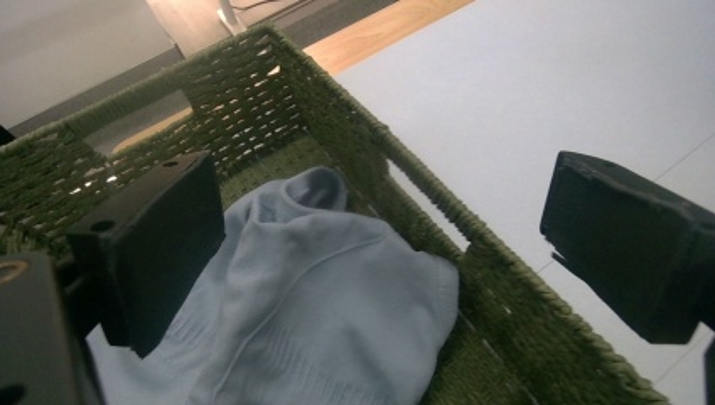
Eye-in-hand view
**Which has the lower depth value, the point at column 225, row 341 or the crumpled pale blue cloth at column 312, row 311?**
the point at column 225, row 341

**Can you tell me whether the point at column 250, row 375 or the point at column 698, row 152 is closer to the camera?**
the point at column 250, row 375

**Using depth, how far is the point at column 225, row 341 from the crumpled pale blue cloth at column 312, row 311?**
63 mm

**Tell me the distance between the camera and the point at column 140, row 83.**
268 mm

**What's the depth of the point at column 213, row 313 in this frame?**
259 mm

**Estimate the camera's range to the point at column 528, row 383.**
225 mm

**Let me know the depth of the point at column 471, row 156.**
342 mm

